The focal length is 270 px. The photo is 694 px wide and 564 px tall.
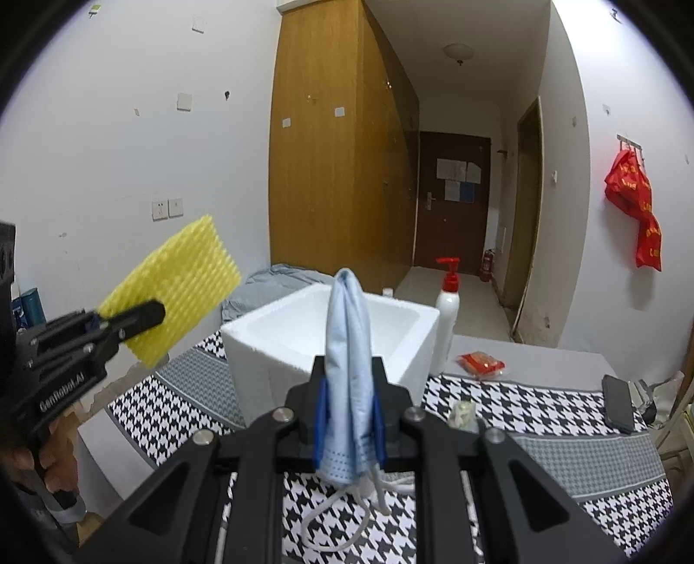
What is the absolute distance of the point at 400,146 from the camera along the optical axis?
231.5 cm

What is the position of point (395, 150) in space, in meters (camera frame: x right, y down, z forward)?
(0.432, -1.312, 2.139)

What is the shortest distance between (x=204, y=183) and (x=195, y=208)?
0.137 m

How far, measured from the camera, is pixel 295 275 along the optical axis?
1621mm

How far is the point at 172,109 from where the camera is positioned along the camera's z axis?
2.571 ft

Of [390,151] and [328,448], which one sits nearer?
[328,448]

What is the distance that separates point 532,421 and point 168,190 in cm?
142.6

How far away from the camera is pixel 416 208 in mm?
3695

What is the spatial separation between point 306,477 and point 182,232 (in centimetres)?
27.9

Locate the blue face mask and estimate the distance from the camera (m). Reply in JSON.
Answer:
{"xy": [349, 347], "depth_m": 0.105}

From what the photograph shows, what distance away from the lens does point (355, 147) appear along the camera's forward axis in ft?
4.327

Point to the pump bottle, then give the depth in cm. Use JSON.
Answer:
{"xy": [447, 321], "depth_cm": 39.4}

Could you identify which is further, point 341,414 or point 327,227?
point 327,227

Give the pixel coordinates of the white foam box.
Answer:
(278,343)

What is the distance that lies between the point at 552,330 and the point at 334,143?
5.518 feet

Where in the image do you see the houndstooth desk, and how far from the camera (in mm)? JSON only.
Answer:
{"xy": [542, 399], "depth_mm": 341}

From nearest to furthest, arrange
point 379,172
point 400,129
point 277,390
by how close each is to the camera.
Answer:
1. point 277,390
2. point 379,172
3. point 400,129

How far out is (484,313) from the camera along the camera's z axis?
2464 mm

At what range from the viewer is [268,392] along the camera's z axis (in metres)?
0.227

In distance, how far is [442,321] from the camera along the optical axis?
0.396 m

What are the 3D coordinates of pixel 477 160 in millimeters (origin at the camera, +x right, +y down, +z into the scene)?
(1839, -1902, 3092)
